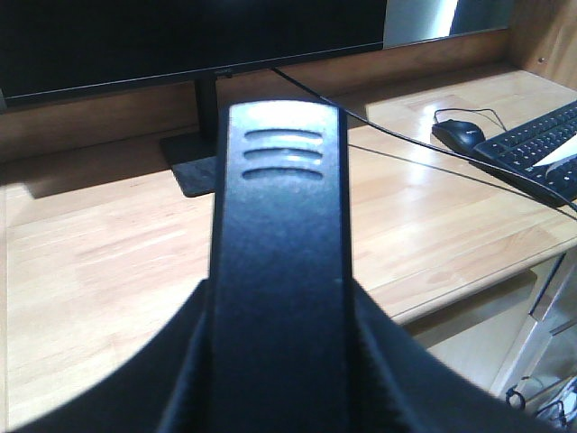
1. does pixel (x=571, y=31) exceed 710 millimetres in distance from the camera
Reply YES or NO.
YES
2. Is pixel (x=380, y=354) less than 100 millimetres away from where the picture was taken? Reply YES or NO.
YES
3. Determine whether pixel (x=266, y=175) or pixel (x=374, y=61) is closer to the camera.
pixel (x=266, y=175)
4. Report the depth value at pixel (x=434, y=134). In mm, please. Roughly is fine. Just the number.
820
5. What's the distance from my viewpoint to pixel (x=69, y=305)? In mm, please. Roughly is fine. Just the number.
490
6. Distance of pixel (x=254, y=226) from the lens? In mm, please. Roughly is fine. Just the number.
101
